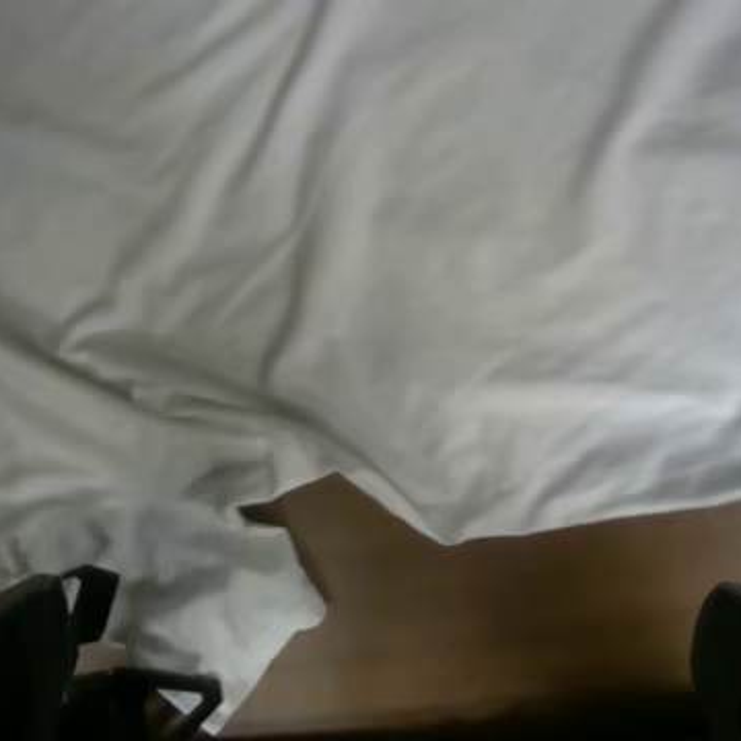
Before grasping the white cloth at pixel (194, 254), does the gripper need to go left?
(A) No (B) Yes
B
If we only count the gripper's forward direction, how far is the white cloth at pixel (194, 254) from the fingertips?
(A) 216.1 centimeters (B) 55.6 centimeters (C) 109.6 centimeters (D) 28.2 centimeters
D
